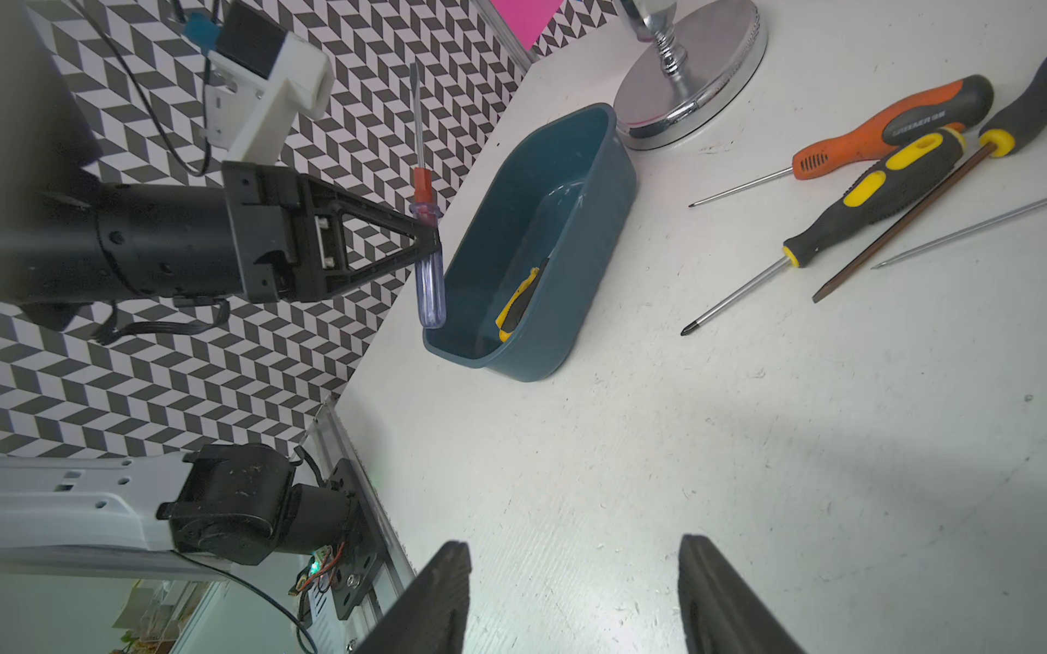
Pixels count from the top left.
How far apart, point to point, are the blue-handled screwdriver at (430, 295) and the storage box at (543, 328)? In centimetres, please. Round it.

9

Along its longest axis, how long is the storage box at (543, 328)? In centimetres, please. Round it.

23

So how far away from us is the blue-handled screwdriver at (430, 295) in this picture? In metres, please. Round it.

0.27

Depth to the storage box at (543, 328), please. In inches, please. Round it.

10

